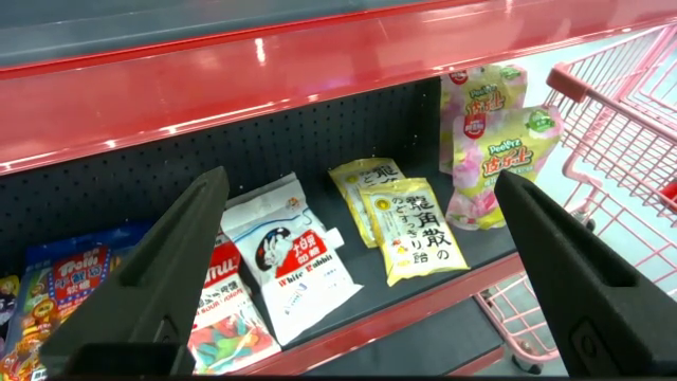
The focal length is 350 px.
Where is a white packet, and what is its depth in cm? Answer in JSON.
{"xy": [271, 225], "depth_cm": 53.3}
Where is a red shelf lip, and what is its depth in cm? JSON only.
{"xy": [104, 106], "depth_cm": 15.7}
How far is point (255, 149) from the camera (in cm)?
57.7
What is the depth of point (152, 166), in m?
0.53
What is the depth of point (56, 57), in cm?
14.9
